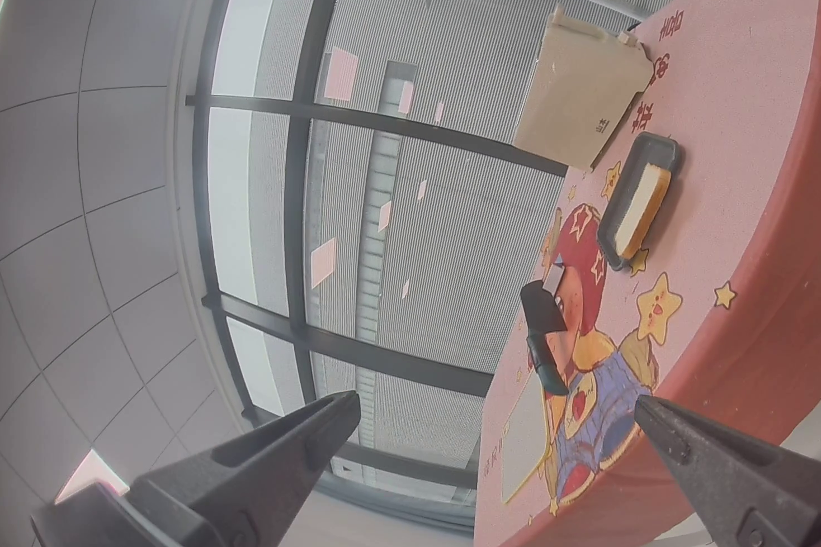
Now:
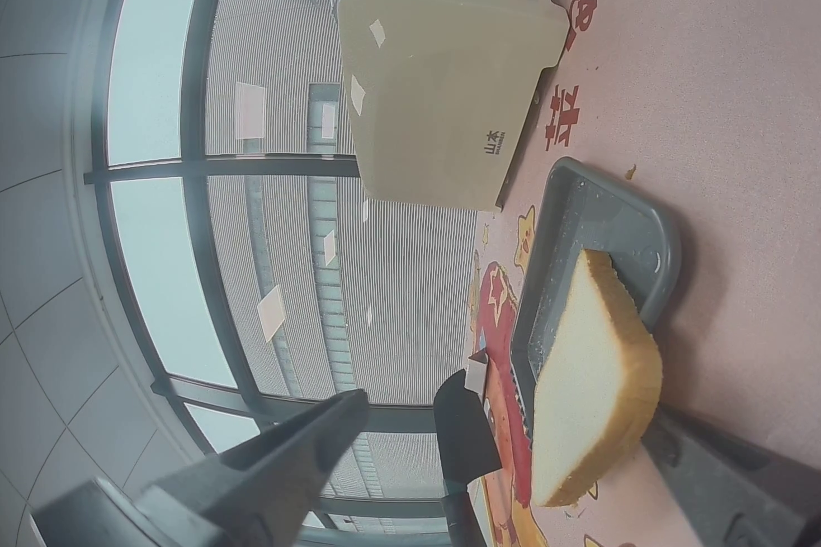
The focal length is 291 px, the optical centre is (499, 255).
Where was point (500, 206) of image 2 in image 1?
[593, 167]
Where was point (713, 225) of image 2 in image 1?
[690, 147]
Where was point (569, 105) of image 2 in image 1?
[647, 111]
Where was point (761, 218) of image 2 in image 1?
[701, 142]
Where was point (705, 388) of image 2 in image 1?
[686, 192]
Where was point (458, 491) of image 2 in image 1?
[538, 335]
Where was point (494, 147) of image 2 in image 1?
[601, 128]
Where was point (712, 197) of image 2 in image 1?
[691, 140]
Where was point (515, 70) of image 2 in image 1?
[622, 90]
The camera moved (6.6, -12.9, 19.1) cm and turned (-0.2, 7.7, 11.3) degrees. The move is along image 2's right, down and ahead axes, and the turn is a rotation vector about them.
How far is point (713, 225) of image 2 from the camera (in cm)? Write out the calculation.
Match in image 1: (690, 147)
Lens distortion: too large to triangulate
Depth by eye ≈ 7.4 cm
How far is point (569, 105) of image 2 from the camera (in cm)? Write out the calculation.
Match in image 1: (647, 111)
Lens distortion: too large to triangulate
Depth by eye ≈ 17.2 cm
